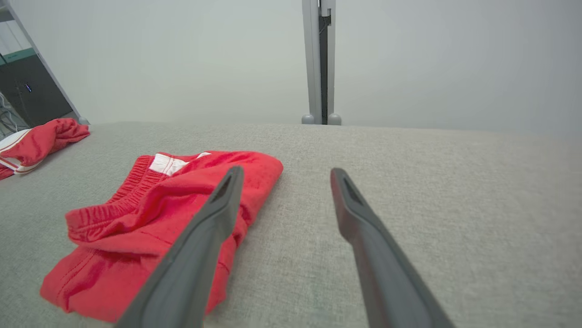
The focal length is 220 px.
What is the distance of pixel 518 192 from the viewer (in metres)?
0.20

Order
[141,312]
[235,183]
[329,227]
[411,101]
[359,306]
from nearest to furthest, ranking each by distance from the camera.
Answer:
[141,312], [235,183], [359,306], [329,227], [411,101]

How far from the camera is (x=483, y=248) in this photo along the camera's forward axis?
15.7 centimetres

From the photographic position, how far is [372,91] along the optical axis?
569 mm

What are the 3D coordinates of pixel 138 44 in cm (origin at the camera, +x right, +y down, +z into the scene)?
(-44.9, -34.6, 64.4)

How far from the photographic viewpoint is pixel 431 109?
1.831 feet

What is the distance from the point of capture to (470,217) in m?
0.18

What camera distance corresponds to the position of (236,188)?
0.300 feet

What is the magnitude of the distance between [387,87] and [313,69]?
7.54 inches

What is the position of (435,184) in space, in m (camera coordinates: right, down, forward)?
(0.143, 0.023, 0.214)

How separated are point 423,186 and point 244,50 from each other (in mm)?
545

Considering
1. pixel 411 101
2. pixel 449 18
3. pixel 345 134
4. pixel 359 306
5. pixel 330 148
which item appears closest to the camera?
pixel 359 306

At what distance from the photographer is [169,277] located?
2.20 inches

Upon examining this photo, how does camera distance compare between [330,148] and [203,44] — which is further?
[203,44]

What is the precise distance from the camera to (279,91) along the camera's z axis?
2.060ft

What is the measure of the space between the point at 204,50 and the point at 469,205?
0.67 metres

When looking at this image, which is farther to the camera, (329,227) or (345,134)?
(345,134)

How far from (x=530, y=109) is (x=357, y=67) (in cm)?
42.1

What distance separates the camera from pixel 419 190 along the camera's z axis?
0.689 ft

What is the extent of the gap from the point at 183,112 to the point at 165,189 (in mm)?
679

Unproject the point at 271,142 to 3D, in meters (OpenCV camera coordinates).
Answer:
(-0.026, -0.026, 0.315)

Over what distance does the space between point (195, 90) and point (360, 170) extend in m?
0.63

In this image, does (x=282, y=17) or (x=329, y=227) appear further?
(x=282, y=17)
